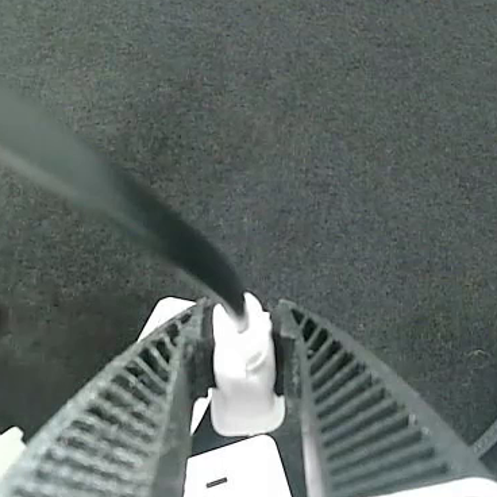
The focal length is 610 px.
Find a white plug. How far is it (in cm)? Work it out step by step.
Pixel: (245, 404)
Edge pixels: (214, 364), (274, 364)
Size in pixels = 274 − 214 = 60 px
Actual size ≈ 1.2 cm
Distance = focal length × actual size ÷ size in pixels = 610 × 1.2 ÷ 60 = 12.2 cm
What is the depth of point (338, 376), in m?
0.10
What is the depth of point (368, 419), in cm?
9.5
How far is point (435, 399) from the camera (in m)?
0.20
